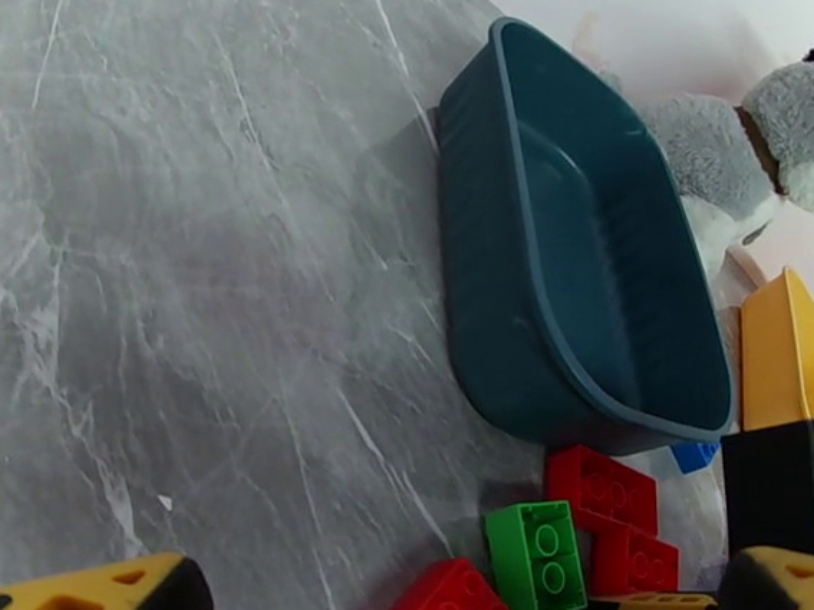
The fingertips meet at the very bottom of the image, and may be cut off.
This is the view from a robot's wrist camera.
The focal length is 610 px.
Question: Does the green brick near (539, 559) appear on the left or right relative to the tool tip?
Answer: The answer is right.

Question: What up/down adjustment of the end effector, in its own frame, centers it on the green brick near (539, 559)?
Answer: Go 11.4 centimeters down.

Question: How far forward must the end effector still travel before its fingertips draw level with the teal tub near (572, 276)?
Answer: 26.7 centimeters along the approach axis.

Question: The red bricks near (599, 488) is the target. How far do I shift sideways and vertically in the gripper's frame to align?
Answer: Move the gripper 5.8 centimeters right and 11.6 centimeters down.

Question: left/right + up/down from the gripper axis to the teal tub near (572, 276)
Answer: To line the gripper up with the teal tub near (572, 276) in its own frame, it should move 6.1 centimeters right and 7.0 centimeters down.

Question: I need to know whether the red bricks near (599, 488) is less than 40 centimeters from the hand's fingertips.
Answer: Yes

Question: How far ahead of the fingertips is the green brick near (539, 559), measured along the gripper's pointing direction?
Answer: Approx. 9.5 centimeters.

